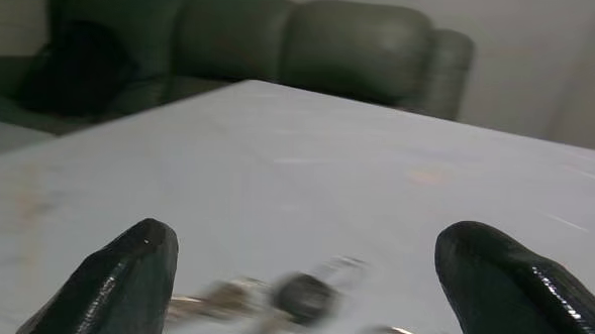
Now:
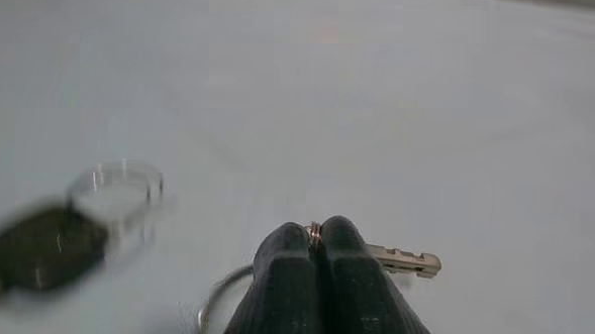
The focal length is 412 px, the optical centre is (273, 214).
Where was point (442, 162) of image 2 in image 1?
hidden
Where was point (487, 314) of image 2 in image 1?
out of view
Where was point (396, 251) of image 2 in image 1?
hidden
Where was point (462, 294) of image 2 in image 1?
hidden
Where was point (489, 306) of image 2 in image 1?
out of view
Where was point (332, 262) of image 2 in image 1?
on the gripper
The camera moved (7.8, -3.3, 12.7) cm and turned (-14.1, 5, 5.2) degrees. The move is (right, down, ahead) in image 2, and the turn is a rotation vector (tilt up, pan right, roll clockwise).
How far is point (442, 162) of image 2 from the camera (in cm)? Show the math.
In image 1: hidden, so can't triangulate
Estimated depth ≈ 19.9 cm
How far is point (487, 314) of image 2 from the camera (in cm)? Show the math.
In image 1: out of view, so can't triangulate
Estimated depth ≈ 12.6 cm
